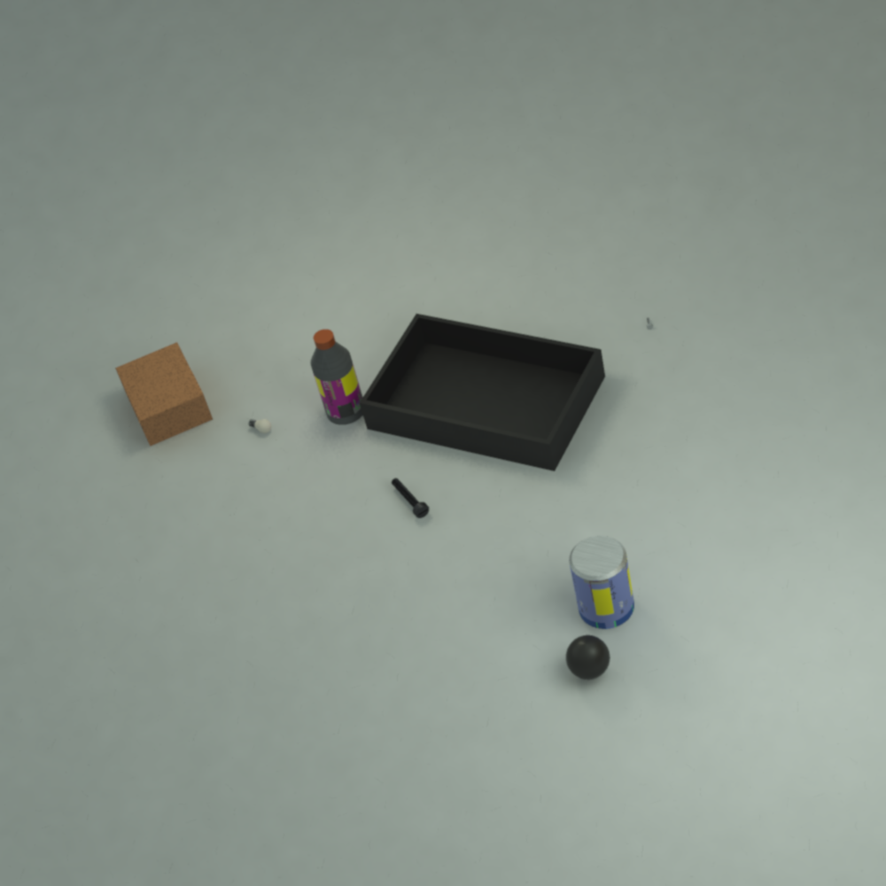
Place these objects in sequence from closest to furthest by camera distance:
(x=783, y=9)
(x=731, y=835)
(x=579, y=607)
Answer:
(x=731, y=835)
(x=579, y=607)
(x=783, y=9)

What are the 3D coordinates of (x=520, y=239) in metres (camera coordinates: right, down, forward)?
(0.125, -0.327, 2.989)

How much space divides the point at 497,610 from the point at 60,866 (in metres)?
0.649

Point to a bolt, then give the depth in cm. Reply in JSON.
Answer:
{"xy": [417, 506], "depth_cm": 260.3}

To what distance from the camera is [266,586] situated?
2580mm

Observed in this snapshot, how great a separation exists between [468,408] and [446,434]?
8.1 centimetres

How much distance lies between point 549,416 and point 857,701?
653 millimetres

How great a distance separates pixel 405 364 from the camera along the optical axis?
2.811 metres

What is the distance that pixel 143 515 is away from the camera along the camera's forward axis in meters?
2.715

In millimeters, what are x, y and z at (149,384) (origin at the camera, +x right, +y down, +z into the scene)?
(-446, -88, 2822)

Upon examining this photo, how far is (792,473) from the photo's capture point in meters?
2.554

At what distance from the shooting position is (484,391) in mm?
2763

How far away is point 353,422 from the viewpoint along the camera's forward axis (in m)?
2.770

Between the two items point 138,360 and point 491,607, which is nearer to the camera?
point 491,607

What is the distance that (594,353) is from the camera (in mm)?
2700

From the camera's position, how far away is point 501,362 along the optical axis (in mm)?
2798

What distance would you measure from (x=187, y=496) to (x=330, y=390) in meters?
0.262

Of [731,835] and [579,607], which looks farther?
[579,607]

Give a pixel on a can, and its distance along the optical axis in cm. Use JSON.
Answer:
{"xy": [602, 582], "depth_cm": 235.2}
